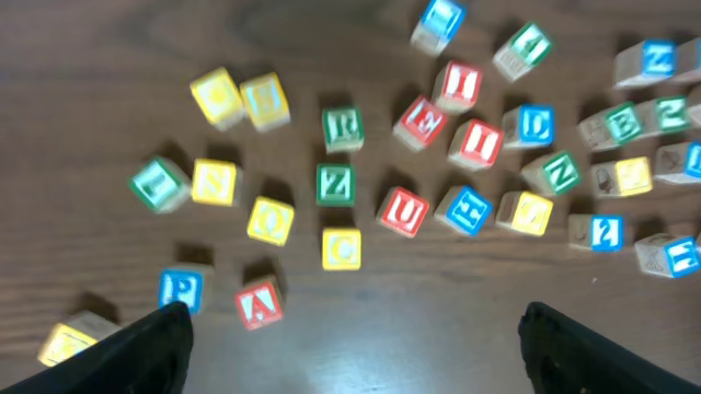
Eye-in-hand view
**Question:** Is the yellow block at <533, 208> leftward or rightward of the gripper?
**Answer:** right

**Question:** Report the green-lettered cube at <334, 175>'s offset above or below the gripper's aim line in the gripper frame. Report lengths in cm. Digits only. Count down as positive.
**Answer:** 3.4

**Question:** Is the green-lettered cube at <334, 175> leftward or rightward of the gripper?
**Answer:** left

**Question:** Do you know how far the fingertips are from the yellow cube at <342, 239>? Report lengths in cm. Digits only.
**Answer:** 18.0

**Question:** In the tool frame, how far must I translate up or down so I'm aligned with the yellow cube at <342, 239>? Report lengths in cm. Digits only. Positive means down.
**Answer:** 7.8

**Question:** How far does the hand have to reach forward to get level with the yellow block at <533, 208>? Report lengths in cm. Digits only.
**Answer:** 18.9

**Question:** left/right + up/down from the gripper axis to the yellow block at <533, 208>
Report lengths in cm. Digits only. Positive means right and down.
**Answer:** (15.0, 6.5)

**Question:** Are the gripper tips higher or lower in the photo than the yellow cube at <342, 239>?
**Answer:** lower

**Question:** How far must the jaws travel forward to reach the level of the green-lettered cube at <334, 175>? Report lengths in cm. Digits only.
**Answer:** 18.4

